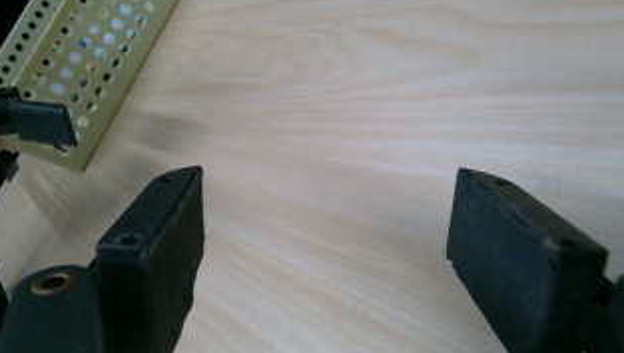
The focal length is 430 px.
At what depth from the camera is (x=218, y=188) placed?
0.239 meters

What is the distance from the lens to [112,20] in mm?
363

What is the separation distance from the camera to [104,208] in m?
0.322

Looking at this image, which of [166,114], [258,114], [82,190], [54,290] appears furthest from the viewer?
[82,190]

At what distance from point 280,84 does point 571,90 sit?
0.143 m

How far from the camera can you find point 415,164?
0.165 m

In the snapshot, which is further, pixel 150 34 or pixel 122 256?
pixel 150 34

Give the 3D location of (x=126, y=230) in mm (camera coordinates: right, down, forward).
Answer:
(-30, 9, 70)

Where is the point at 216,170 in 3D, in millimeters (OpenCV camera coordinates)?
(-55, -3, 247)

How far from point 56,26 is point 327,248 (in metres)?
0.303

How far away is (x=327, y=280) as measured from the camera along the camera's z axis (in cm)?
16.8

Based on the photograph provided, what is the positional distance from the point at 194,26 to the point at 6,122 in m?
0.166

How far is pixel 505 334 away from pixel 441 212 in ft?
0.238

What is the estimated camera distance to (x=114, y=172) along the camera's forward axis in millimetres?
338

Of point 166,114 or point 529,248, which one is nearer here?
point 529,248

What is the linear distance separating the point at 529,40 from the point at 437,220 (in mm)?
71

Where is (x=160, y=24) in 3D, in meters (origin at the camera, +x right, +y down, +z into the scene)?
(-0.143, -0.142, 0.394)

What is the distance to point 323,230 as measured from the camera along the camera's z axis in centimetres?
17.9

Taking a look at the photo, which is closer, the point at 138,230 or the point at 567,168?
the point at 138,230

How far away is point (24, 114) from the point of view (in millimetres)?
235

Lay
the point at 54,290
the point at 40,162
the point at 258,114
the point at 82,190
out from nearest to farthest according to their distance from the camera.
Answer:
the point at 54,290 < the point at 258,114 < the point at 82,190 < the point at 40,162

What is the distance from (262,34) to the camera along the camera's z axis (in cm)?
27.5

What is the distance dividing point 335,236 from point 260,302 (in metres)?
0.045
